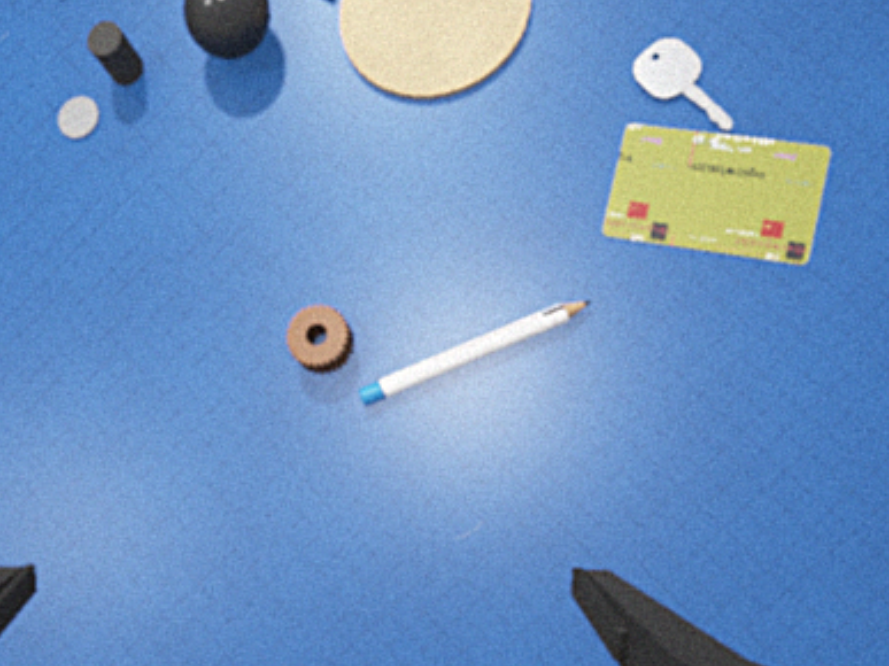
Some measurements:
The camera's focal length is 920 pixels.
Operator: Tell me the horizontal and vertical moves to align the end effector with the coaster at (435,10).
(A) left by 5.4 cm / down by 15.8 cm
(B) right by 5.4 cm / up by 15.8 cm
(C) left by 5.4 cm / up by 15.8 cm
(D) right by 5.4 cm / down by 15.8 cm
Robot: (B) right by 5.4 cm / up by 15.8 cm
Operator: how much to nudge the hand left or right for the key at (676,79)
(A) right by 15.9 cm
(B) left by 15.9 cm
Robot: (A) right by 15.9 cm
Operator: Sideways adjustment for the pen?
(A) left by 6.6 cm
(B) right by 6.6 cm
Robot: (B) right by 6.6 cm
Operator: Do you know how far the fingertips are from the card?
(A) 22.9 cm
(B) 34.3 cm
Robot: (B) 34.3 cm
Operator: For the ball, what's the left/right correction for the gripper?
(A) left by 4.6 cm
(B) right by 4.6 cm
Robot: (A) left by 4.6 cm
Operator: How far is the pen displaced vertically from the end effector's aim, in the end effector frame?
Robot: up by 0.2 cm
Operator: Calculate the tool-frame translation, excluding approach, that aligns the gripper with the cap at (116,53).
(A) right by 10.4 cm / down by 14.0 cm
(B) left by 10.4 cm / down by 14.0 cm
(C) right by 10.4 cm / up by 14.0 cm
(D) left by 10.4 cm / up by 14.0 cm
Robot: (D) left by 10.4 cm / up by 14.0 cm
